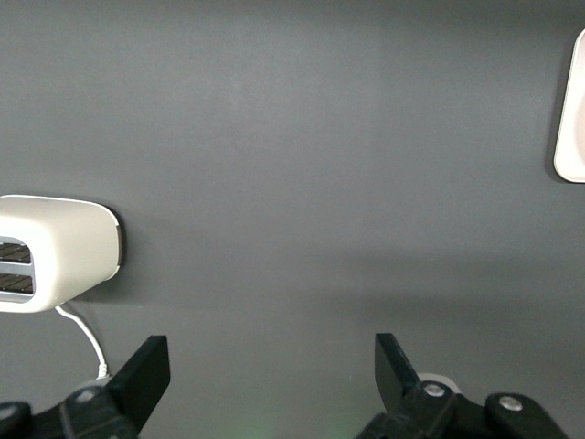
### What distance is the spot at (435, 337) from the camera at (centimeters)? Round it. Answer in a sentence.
Looking through the camera, the spot at (435, 337) is about 59 centimeters away.

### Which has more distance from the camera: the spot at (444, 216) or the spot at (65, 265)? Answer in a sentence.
In this photo, of the spot at (65, 265) and the spot at (444, 216), the more distant one is the spot at (444, 216).

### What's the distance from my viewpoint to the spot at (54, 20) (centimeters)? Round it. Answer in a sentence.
The spot at (54, 20) has a depth from the camera of 54 centimeters.

